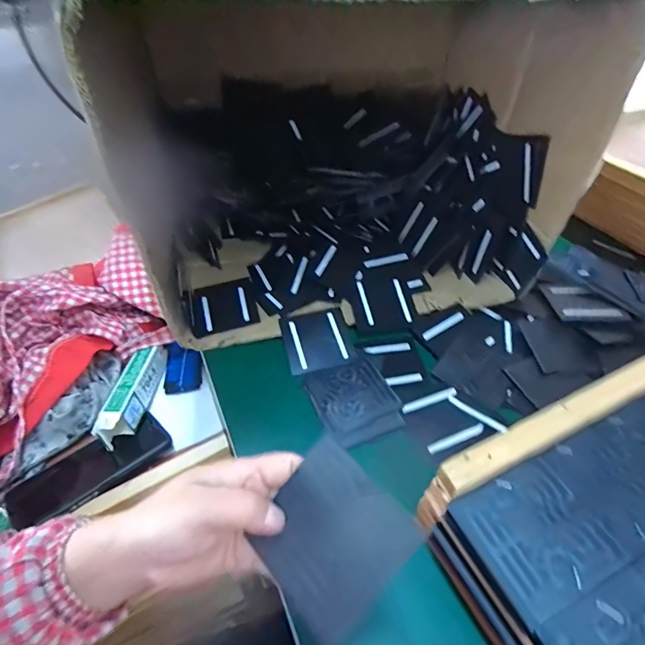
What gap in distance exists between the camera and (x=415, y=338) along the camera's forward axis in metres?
0.483

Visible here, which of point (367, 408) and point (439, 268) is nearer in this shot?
point (367, 408)

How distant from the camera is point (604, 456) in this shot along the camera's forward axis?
28.7 cm

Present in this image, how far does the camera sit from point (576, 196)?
17.15 inches

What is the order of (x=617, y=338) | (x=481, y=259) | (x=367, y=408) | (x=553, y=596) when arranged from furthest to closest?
(x=481, y=259) > (x=617, y=338) > (x=367, y=408) > (x=553, y=596)

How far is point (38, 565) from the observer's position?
0.788ft

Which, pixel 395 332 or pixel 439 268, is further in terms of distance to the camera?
pixel 439 268

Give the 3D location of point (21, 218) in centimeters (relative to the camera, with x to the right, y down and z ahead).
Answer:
(-76.7, -26.3, 102.7)

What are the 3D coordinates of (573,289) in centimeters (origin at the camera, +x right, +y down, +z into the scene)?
(32.1, -4.1, 51.9)

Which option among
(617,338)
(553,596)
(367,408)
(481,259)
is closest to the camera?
(553,596)

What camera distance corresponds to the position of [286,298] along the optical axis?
51.8 cm

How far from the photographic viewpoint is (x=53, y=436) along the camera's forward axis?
1.531 feet

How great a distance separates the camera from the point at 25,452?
448mm

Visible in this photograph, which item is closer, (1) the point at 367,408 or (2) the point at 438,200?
(1) the point at 367,408

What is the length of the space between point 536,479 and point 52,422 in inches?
19.80

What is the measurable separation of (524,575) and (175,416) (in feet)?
1.606

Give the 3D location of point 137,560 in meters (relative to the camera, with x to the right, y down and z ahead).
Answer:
(-0.106, 0.136, 0.220)

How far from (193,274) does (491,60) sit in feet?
1.581

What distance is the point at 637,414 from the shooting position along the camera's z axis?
0.307 m

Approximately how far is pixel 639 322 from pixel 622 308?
27 mm

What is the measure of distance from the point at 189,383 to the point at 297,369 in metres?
0.174

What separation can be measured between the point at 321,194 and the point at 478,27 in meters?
0.289

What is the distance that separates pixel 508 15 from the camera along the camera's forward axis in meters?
0.495
